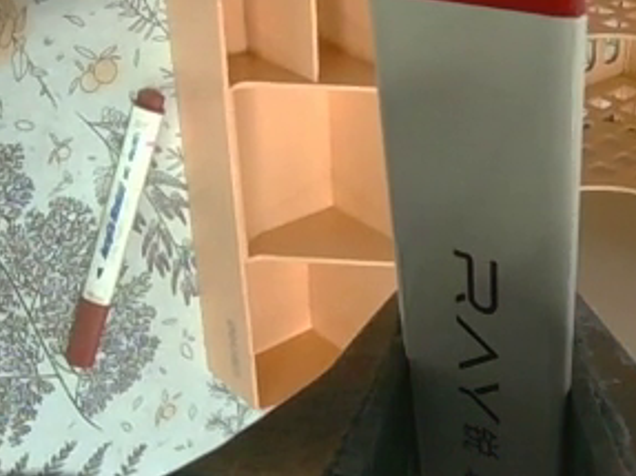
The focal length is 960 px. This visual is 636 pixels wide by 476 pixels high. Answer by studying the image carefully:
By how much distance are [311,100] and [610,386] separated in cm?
34.7

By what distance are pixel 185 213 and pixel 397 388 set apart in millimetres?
350

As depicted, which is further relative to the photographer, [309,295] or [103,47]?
[309,295]

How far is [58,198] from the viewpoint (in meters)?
0.413

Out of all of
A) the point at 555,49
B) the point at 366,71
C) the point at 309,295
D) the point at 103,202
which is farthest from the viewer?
the point at 309,295

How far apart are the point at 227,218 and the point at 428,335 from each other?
1.046 ft

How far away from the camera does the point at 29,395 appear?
44.1 cm

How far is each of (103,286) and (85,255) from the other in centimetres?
1.5

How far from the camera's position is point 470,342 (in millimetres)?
108

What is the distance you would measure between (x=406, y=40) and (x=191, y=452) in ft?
1.464

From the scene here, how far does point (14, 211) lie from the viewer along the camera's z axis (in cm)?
40.4

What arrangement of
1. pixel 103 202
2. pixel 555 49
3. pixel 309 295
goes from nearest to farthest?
pixel 555 49
pixel 103 202
pixel 309 295

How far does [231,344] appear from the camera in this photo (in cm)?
46.6

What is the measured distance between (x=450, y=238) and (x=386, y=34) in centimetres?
2.4

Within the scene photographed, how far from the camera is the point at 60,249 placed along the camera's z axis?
0.423 metres

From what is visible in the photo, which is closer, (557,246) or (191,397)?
(557,246)

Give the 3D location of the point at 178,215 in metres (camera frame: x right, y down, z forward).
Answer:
(-0.061, -0.011, 0.451)

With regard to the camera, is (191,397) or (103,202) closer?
(103,202)

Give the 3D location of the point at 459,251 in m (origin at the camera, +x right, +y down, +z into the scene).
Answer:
(0.015, 0.001, 0.100)

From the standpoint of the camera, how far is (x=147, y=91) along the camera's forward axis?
1.360 ft

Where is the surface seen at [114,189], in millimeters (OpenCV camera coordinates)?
(-83, -21, 421)

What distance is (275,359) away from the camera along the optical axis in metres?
0.486

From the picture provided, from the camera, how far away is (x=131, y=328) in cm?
45.9
